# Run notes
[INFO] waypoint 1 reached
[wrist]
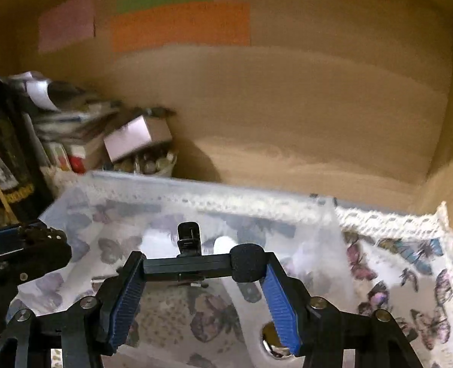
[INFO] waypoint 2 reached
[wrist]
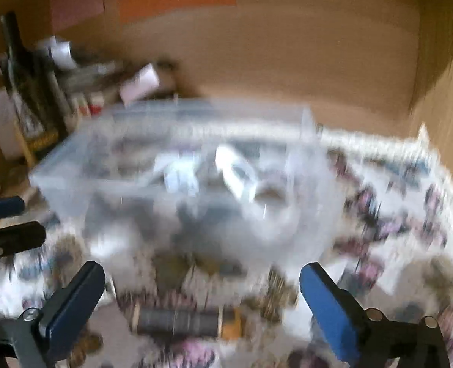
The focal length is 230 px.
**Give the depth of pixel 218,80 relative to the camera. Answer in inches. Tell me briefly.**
In camera coordinates, pixel 218,80 has a depth of 14.8 inches.

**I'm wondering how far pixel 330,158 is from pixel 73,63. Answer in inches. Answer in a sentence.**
The real-world distance between pixel 73,63 and pixel 330,158 is approximately 15.8 inches.

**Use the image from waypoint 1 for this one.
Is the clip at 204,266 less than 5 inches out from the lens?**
yes

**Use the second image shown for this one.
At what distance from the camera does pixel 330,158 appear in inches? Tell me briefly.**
The scene depth at pixel 330,158 is 11.5 inches.

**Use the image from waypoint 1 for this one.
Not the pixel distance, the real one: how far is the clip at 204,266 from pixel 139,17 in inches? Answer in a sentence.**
distance from the clip at 204,266 to pixel 139,17 is roughly 13.0 inches

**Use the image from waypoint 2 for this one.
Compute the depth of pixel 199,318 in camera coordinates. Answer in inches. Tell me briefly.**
In camera coordinates, pixel 199,318 has a depth of 5.4 inches.

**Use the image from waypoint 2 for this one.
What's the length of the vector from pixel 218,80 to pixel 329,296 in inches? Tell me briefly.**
As the crow flies, pixel 218,80 to pixel 329,296 is 14.7 inches.

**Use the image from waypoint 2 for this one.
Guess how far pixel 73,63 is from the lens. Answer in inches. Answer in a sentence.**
The estimated depth of pixel 73,63 from the camera is 10.6 inches.

